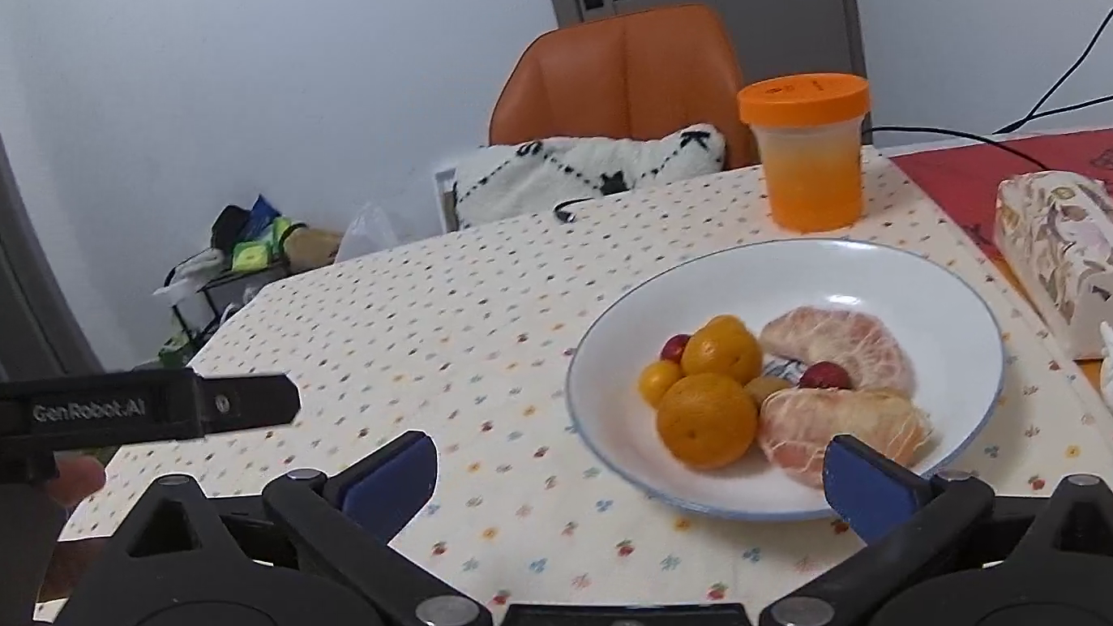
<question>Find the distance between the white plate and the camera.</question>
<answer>I'd say 10.5 inches.</answer>
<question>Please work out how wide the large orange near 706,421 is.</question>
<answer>I'd estimate 1.6 inches.</answer>
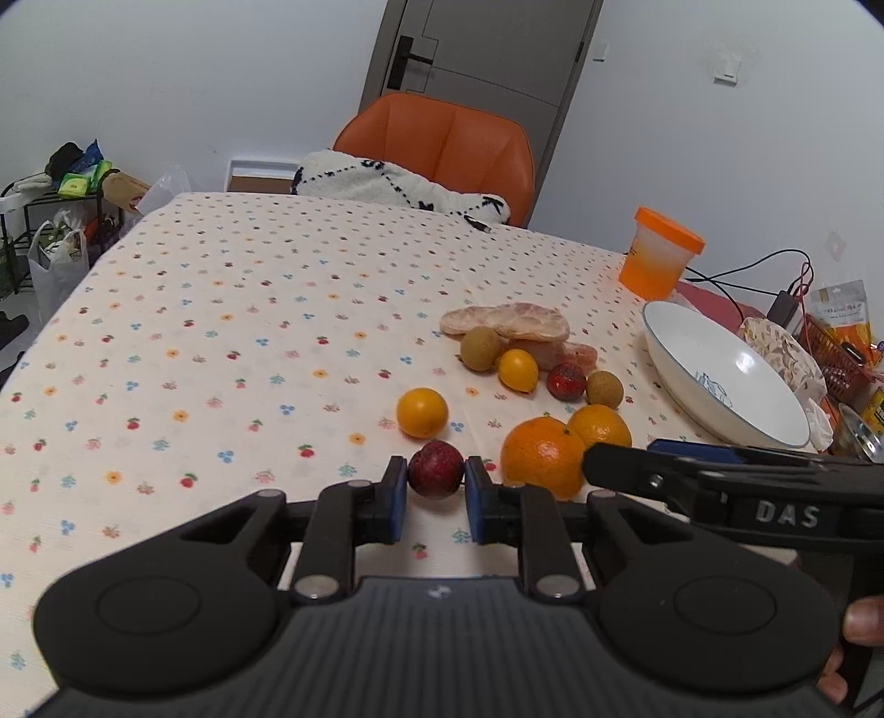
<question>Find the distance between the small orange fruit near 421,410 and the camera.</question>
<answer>I'd say 7.7 inches.</answer>
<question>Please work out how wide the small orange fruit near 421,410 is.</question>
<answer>I'd estimate 1.0 inches.</answer>
